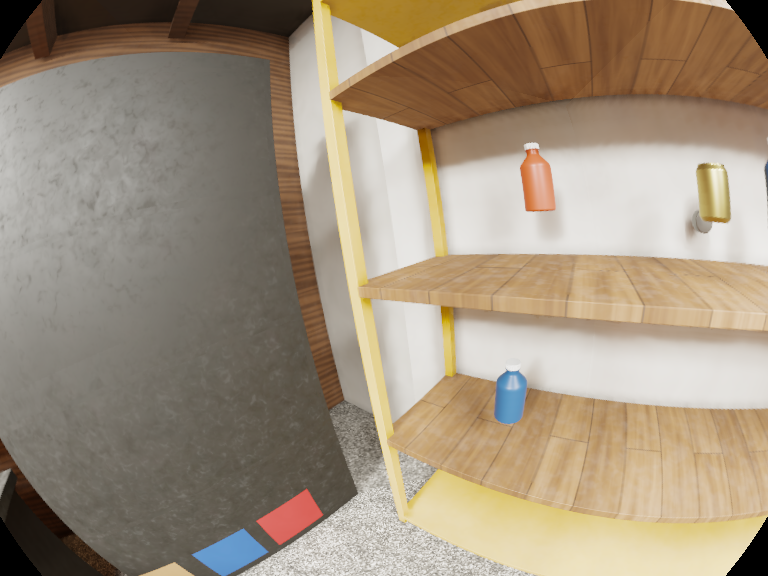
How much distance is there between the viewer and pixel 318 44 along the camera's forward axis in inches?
21.86

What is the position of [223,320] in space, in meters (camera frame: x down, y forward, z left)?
(0.102, 0.741, 0.506)

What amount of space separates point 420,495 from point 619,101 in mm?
1853

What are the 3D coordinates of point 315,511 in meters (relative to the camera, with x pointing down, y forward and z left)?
(1.120, 0.992, 0.343)

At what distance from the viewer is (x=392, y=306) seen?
1490 millimetres

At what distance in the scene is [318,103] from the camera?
4.738 feet

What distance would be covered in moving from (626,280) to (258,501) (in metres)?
1.415

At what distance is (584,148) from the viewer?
614 millimetres

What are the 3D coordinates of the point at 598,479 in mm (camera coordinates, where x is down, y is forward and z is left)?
(532, 440, -596)

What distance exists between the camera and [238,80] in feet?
2.174

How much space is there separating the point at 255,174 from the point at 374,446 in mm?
1700

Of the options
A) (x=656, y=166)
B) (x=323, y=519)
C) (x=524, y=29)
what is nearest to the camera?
(x=524, y=29)

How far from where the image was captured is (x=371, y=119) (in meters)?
1.226

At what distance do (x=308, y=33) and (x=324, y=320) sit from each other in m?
2.256

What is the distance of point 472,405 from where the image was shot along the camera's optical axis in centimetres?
93.4

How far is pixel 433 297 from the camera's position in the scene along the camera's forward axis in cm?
55.6

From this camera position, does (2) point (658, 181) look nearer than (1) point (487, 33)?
No

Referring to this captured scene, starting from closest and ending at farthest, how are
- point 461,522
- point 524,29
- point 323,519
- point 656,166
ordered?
point 524,29 < point 656,166 < point 461,522 < point 323,519

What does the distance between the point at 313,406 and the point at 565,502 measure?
37.77 inches

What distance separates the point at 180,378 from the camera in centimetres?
62.6

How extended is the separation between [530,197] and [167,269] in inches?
40.35

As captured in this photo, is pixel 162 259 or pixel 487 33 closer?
pixel 487 33

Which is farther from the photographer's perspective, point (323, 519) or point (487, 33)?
point (323, 519)
